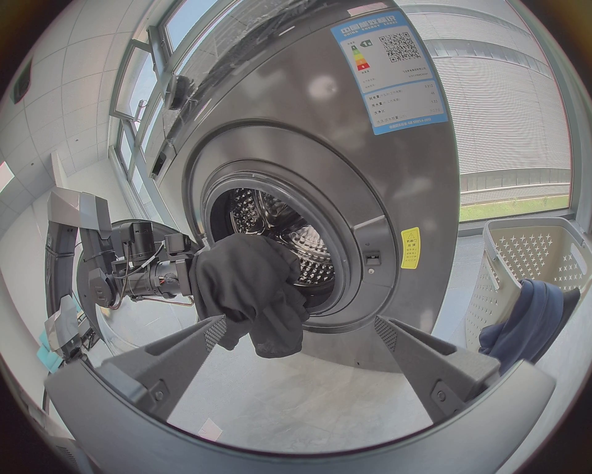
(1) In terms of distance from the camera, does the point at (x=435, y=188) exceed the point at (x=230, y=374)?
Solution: no
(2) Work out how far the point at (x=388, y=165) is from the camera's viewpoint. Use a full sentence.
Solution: The point at (x=388, y=165) is at a depth of 124 mm.
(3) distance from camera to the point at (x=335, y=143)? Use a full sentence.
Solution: The distance from the camera to the point at (x=335, y=143) is 136 mm.
